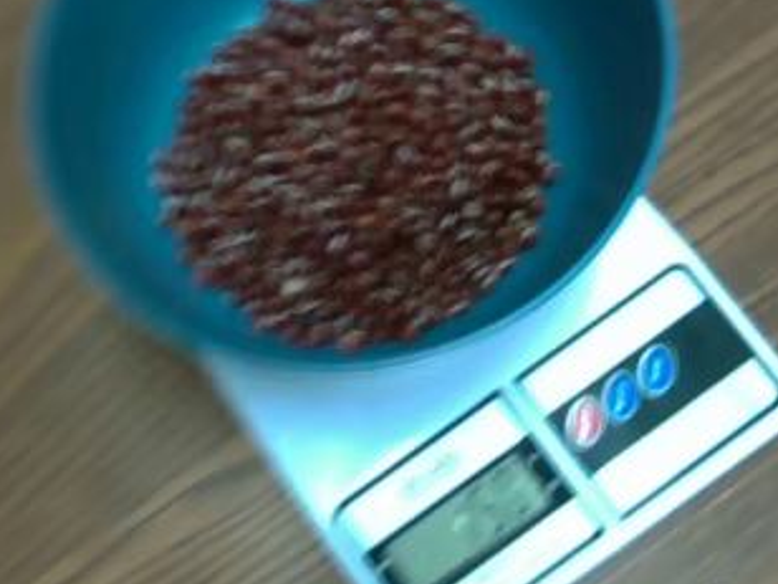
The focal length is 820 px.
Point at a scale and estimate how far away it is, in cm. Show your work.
Pixel: (481, 463)
Endpoints: (314, 525), (701, 259)
Span in the image = sqrt((701 - 314)**2 + (525 - 259)**2) = 470 px
Real span ~ 15.4 cm
Depth = focal length * real span / span in the image = 820 * 15.4 / 470 = 26.9 cm
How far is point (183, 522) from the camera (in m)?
0.294
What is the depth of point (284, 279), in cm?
25.5
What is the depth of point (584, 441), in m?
0.264
